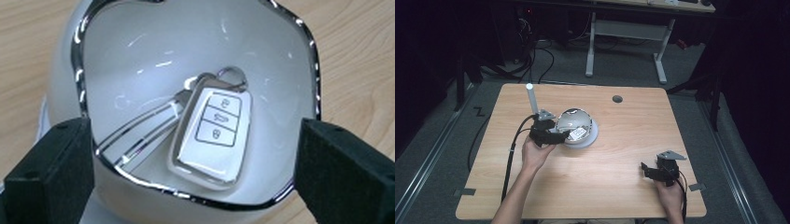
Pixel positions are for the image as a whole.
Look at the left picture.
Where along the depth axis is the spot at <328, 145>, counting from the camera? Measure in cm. 9.2 cm from the camera.
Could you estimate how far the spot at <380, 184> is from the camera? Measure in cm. Looks like 7.3 cm.
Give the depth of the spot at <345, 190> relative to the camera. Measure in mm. I'd say 85 mm.
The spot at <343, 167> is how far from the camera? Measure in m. It's about 0.086 m away.
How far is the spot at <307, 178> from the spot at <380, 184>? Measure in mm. Just about 31 mm.
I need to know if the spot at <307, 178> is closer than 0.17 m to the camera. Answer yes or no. yes
